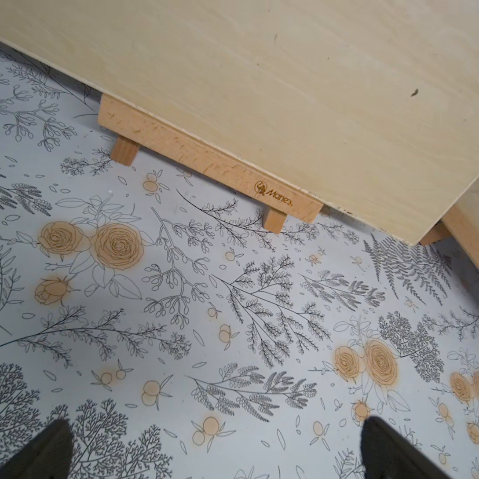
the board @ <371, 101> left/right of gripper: Right
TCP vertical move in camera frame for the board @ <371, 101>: Up
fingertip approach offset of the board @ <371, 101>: 7.4 inches
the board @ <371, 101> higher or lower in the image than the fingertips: Higher
